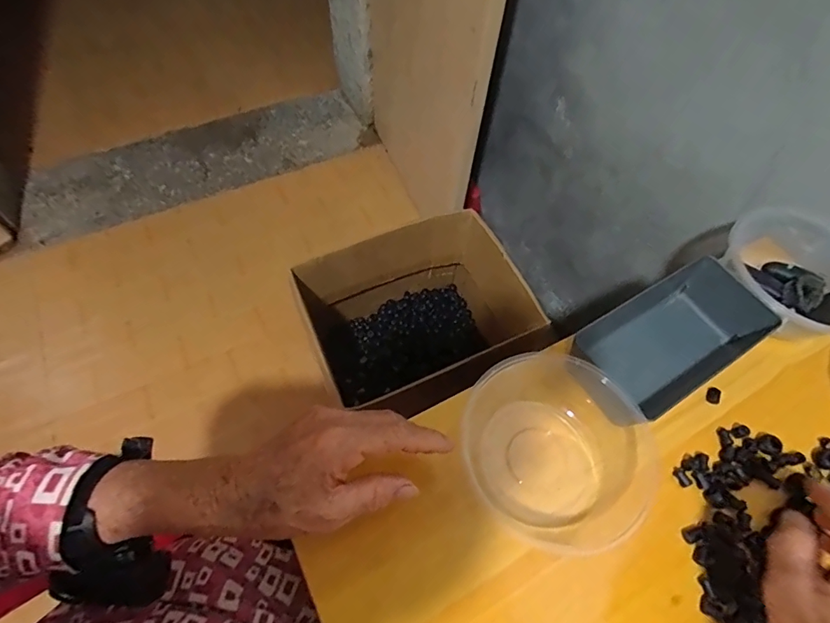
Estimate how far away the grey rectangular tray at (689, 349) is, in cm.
41.7
